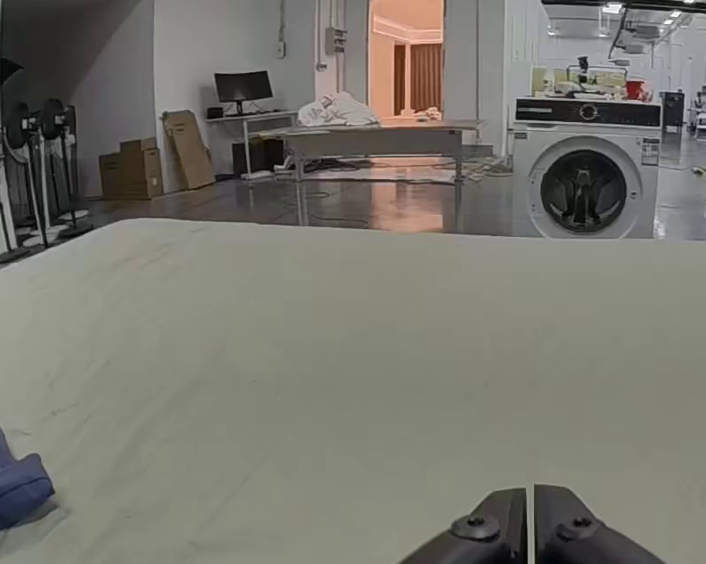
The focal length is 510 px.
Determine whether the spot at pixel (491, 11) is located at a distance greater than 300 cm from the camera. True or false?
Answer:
True
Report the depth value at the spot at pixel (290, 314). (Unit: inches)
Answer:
26.2 in
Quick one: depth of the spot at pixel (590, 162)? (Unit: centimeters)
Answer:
184.2 cm
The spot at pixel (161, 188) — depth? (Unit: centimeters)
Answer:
551.7 cm
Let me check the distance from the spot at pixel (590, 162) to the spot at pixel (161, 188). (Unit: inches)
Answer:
190.9 in
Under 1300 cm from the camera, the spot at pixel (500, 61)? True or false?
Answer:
True
